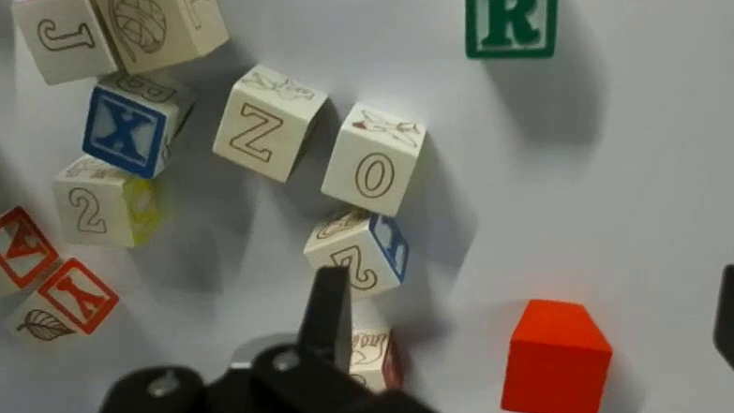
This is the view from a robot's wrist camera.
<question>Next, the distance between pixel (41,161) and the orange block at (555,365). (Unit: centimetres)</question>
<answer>24.4 cm</answer>
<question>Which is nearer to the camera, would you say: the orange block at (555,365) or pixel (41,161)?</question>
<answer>the orange block at (555,365)</answer>
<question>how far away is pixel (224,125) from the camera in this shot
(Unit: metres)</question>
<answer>0.260 m</answer>
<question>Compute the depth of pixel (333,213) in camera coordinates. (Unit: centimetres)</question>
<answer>30.4 cm</answer>
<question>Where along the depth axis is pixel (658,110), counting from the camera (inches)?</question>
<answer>10.2 in</answer>
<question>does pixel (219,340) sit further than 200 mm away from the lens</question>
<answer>yes</answer>
